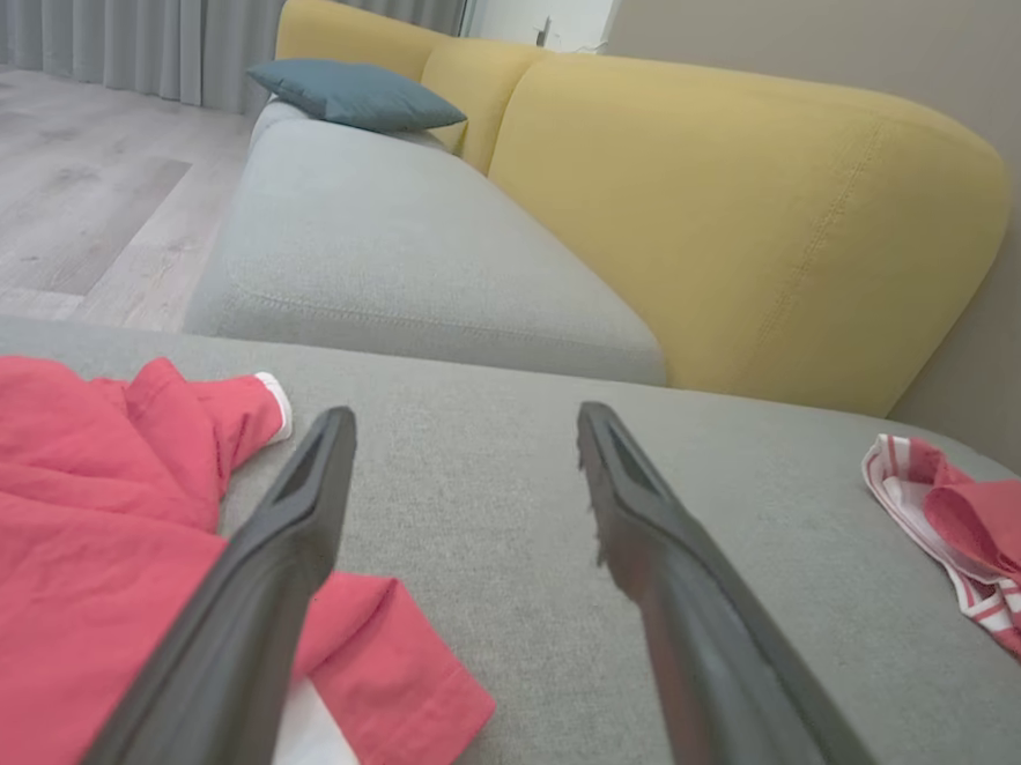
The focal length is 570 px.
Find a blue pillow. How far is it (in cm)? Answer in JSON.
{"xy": [362, 96], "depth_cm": 151.2}
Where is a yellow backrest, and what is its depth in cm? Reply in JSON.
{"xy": [778, 206], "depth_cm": 63.0}
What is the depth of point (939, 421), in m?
0.731
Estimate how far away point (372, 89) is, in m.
1.564
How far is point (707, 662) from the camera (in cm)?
6.0
